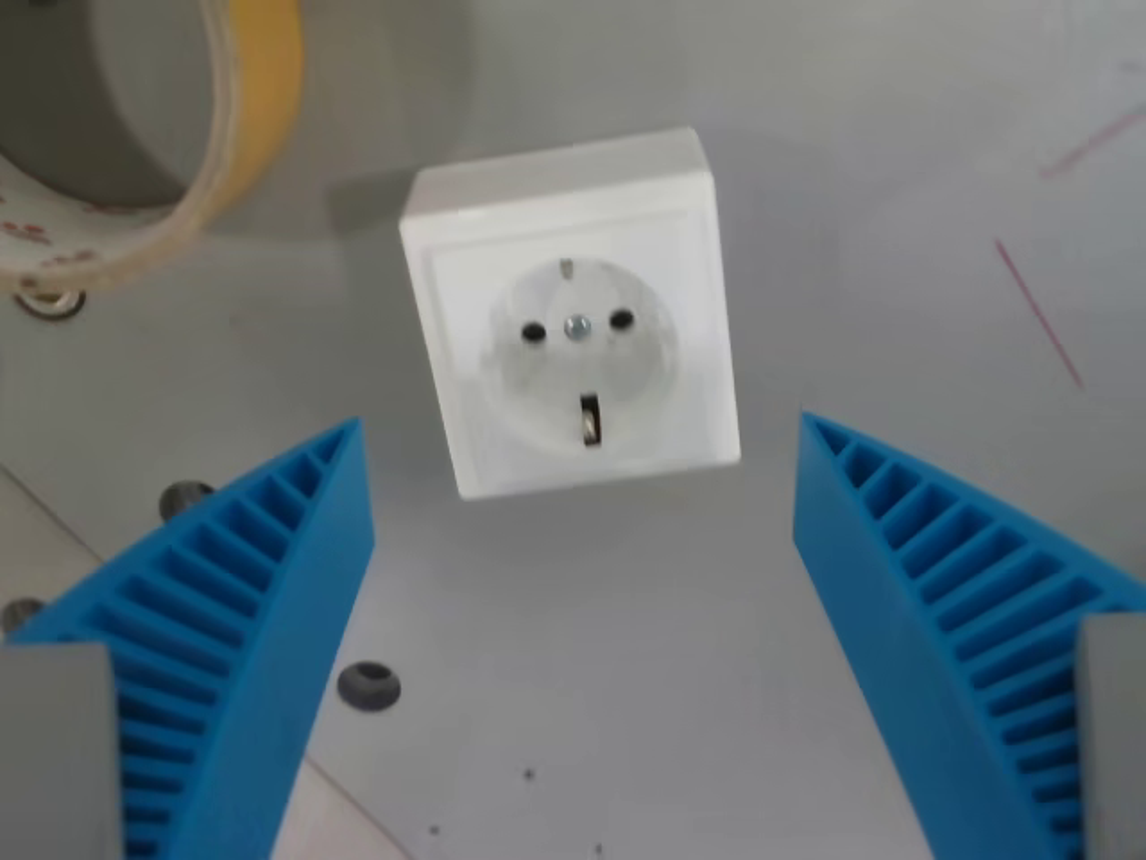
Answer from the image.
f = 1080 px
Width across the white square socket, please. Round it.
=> around 6 centimetres
